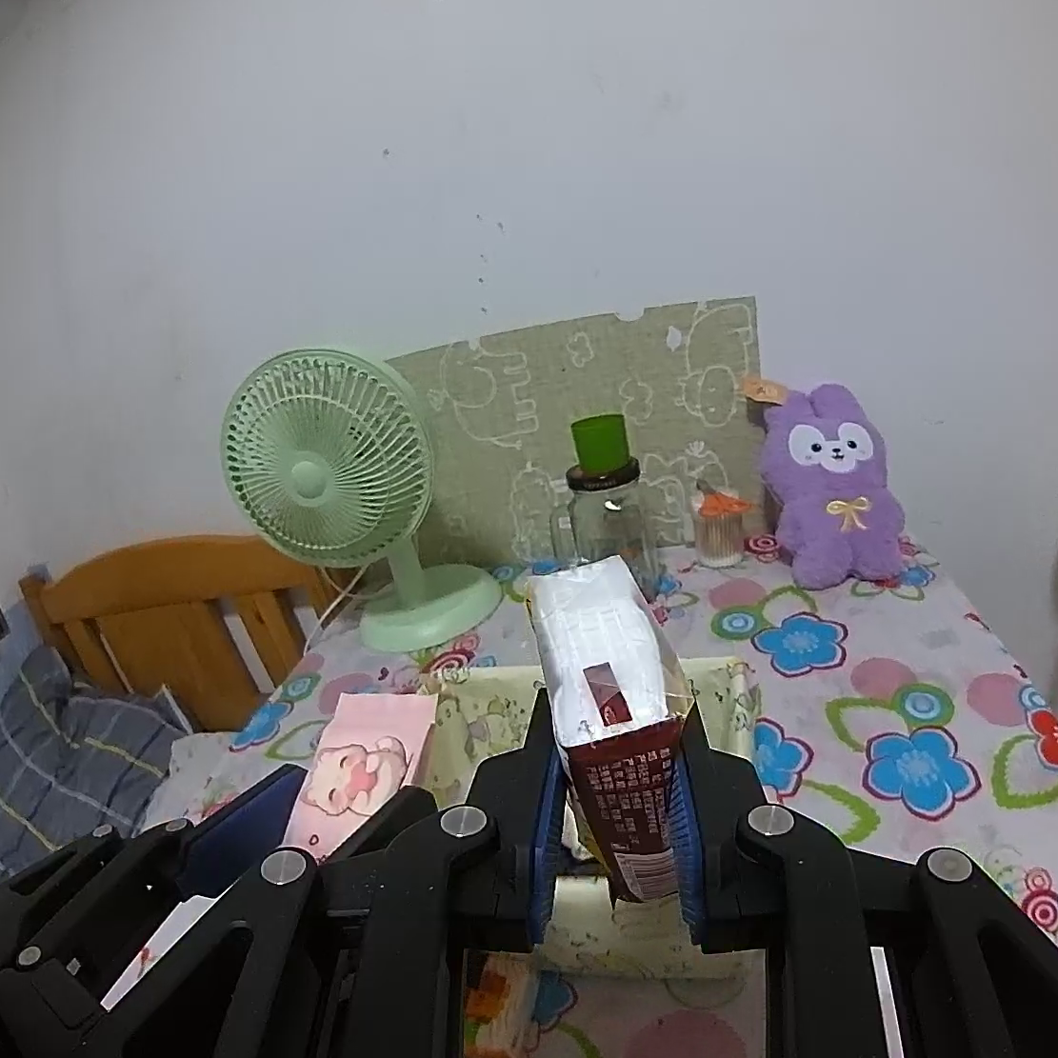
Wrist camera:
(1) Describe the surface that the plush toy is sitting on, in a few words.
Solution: A floral-patterned tablecloth
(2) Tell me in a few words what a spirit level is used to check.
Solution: Whether a surface is level
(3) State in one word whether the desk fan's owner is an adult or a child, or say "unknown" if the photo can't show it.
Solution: Unknown
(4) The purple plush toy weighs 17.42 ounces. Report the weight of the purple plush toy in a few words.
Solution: 17.42 ounces
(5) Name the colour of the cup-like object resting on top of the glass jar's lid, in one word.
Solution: Green
(6) I'm wondering whether the tissue pack located at (x=608, y=661) is less wide than 0.01 meters. True or false?
Solution: False
